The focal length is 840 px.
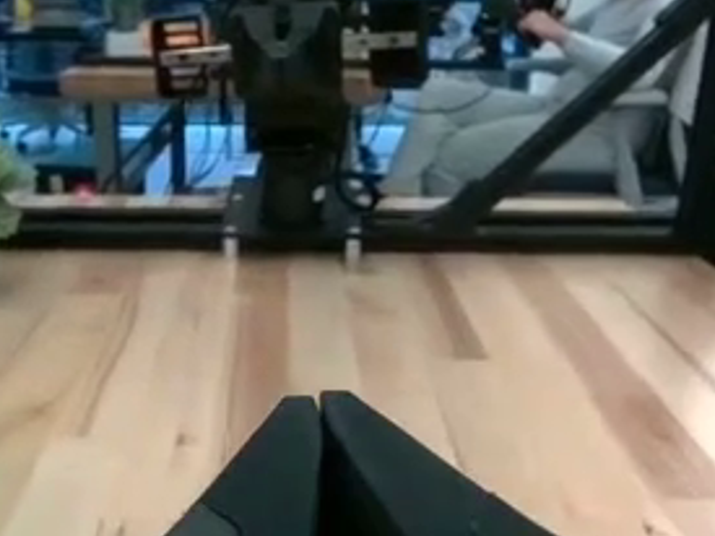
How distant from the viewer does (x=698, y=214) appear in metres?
0.78

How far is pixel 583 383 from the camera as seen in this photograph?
53.8 centimetres

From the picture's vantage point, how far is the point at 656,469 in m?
0.45

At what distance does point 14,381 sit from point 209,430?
0.444 ft

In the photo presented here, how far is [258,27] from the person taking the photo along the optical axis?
55.5cm

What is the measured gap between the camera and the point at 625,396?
52.3cm

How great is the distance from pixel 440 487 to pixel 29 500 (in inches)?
13.90

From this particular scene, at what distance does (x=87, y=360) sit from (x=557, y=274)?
395 mm

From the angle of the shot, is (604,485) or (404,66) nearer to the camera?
(604,485)

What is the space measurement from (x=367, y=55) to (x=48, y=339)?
0.962 feet

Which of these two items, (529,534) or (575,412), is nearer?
(529,534)

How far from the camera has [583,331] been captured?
2.012ft

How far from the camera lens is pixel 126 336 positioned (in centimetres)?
55.6

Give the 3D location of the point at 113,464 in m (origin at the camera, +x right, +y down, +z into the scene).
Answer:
(-0.124, 0.100, 0.412)

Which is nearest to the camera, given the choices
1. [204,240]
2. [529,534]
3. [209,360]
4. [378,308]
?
[529,534]

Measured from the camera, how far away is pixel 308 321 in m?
0.60

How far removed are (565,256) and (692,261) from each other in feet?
0.35

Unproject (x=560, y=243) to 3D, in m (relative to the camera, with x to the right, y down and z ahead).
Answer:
(0.175, -0.021, 0.781)

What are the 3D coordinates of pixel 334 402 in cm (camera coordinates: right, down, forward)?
(-0.3, 1.7, 10.5)

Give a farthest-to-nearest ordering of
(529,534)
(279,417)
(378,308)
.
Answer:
(378,308) > (279,417) > (529,534)

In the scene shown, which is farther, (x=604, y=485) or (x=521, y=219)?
(x=521, y=219)

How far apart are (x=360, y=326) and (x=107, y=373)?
183mm

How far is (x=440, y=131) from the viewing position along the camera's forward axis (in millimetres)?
2044
